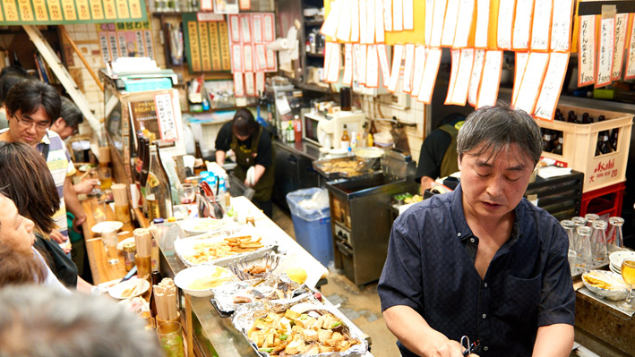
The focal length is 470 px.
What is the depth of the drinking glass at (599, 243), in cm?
273.8
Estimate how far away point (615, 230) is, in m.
2.86
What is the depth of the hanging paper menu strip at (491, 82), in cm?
313.1
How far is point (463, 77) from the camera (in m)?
3.32
